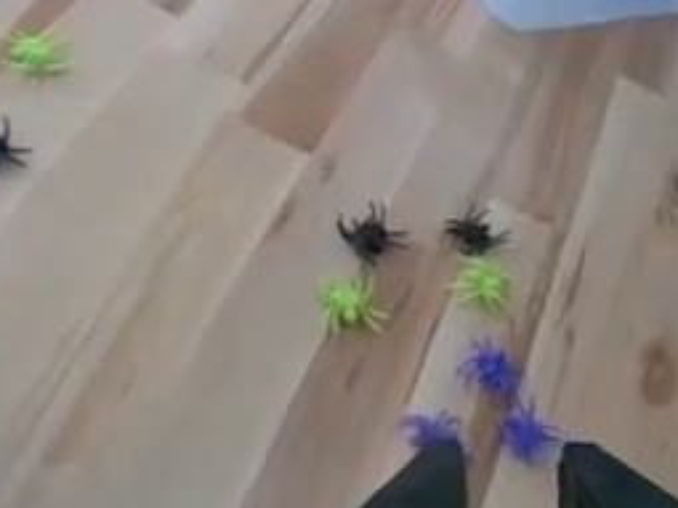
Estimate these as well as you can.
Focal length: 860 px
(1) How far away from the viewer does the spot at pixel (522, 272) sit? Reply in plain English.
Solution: The spot at pixel (522, 272) lies at roughly 41.7 centimetres from the camera.
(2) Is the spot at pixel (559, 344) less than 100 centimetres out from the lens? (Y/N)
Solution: Y
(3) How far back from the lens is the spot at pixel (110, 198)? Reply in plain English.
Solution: The depth of the spot at pixel (110, 198) is 38.5 centimetres.
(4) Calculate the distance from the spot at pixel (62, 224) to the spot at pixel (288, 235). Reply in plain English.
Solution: The actual distance between the spot at pixel (62, 224) and the spot at pixel (288, 235) is close to 9.4 centimetres.
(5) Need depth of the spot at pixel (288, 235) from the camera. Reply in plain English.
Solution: The estimated depth of the spot at pixel (288, 235) from the camera is 39.6 centimetres.
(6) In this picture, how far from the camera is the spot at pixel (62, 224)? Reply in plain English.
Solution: The camera is separated from the spot at pixel (62, 224) by 37.2 centimetres.
